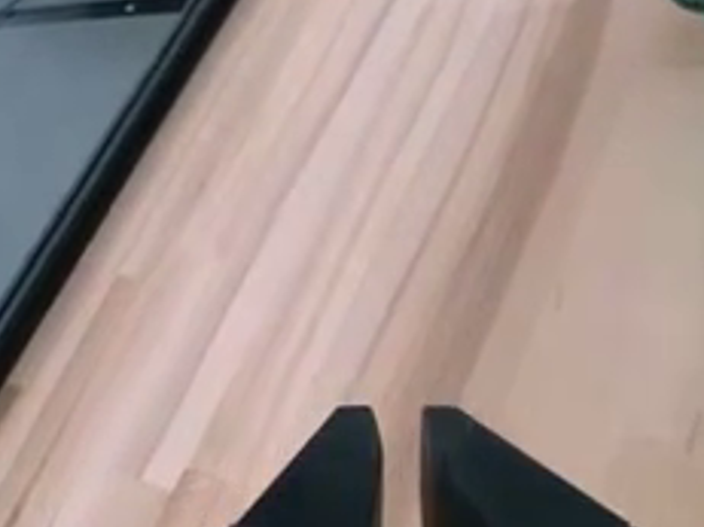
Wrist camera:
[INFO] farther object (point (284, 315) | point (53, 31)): point (53, 31)
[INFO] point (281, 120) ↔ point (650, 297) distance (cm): 25.2
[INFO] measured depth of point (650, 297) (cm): 38.6
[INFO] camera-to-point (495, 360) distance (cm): 40.2
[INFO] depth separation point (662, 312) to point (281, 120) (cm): 18.1
